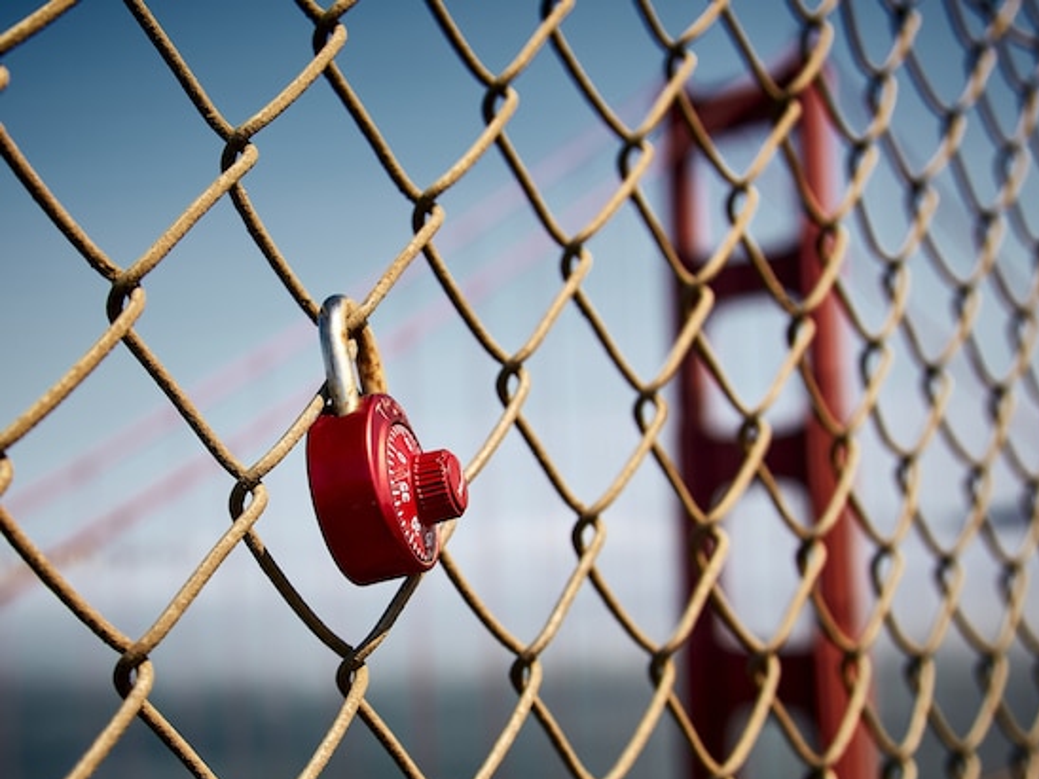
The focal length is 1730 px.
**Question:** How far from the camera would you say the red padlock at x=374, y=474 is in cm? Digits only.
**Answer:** 43.8

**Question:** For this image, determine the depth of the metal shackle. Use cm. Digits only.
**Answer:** 45.8

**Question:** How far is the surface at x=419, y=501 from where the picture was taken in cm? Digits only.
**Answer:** 45.9

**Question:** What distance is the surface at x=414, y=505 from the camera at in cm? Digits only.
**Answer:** 45.8

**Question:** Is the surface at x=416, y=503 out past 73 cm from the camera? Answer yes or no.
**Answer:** no

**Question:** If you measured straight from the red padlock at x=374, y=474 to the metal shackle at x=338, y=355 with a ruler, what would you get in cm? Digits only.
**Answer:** 3.9

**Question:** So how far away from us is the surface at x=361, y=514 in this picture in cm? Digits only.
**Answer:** 43.8

